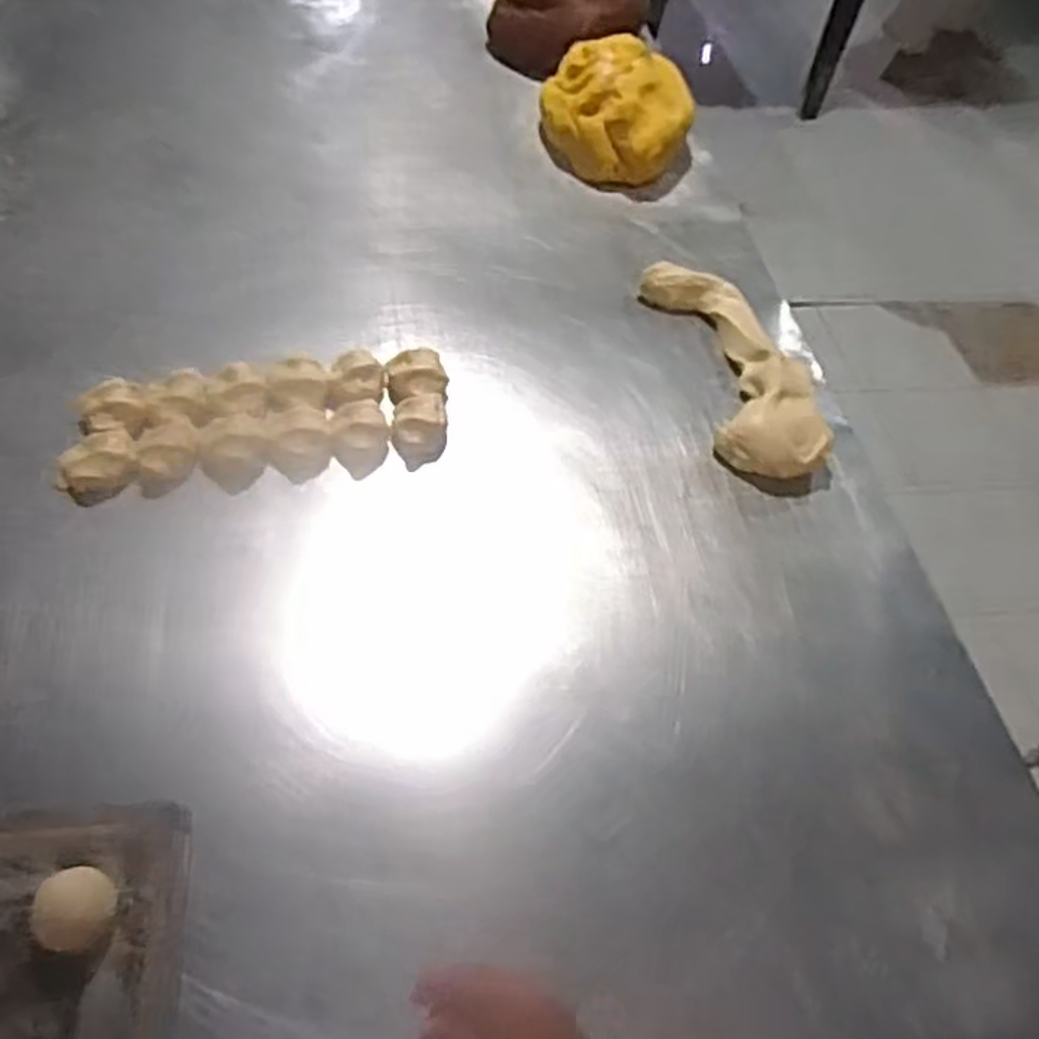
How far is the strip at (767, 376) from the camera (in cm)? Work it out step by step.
Endpoints: (674, 264), (783, 485)
Physical size ≈ 24.5 cm
Size in the image = √((783 - 674)² + (485 - 264)²) = 246 px
Focal length ≈ 900 px
Depth = focal length · physical size / size in the image = 900 · 24.5 / 246 = 89.6 cm
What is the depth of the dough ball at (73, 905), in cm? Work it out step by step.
Endpoints: (28, 910), (118, 910)
Physical size ≈ 5.9 cm
Size in the image = 118 - 28 = 90 px
Depth = focal length · physical size / size in the image = 900 · 5.9 / 90 = 59.0 cm
